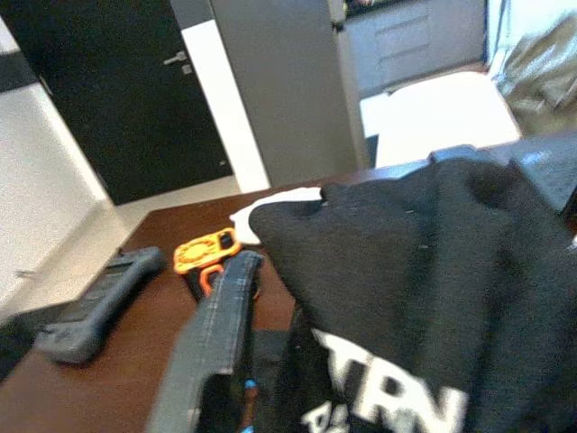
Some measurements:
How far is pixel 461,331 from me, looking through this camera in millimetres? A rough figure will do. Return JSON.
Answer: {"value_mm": 76}
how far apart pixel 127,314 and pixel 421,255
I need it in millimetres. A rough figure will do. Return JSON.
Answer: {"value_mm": 531}
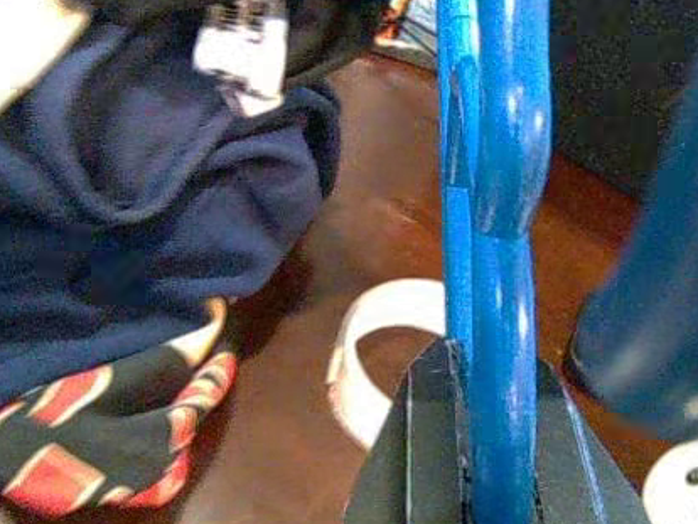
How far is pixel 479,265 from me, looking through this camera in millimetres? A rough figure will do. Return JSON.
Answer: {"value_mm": 65}
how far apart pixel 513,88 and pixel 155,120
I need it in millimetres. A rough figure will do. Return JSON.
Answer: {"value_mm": 194}
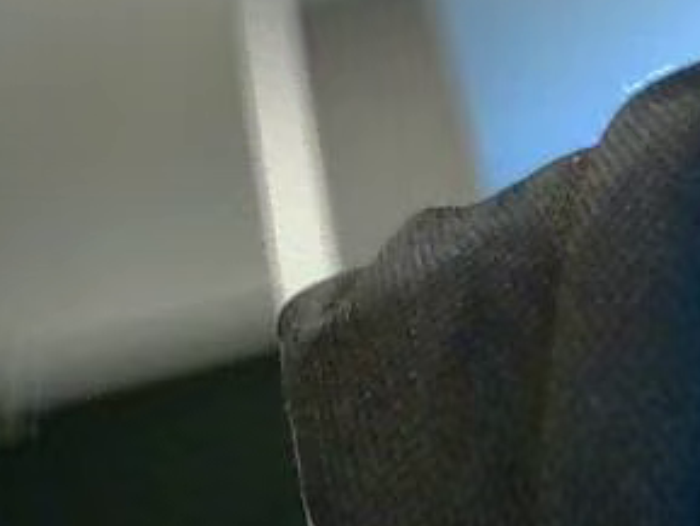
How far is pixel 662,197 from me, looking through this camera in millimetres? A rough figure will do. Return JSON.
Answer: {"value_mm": 69}
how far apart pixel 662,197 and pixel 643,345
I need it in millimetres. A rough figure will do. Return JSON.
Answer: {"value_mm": 11}
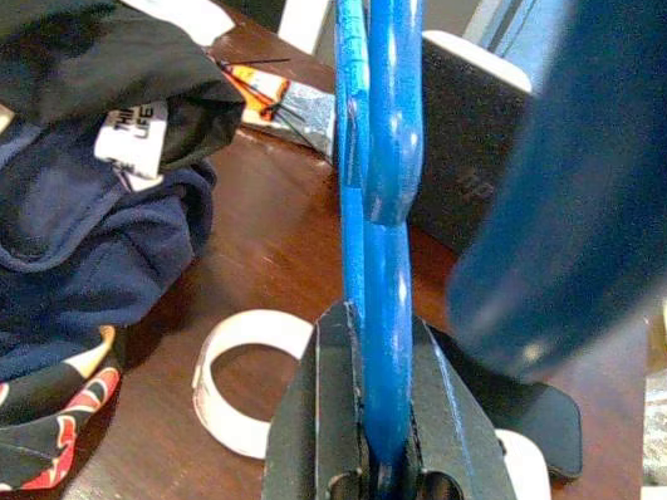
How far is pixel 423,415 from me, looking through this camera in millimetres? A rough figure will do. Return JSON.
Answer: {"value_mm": 71}
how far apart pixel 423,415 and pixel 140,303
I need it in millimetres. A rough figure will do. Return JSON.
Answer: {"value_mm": 222}
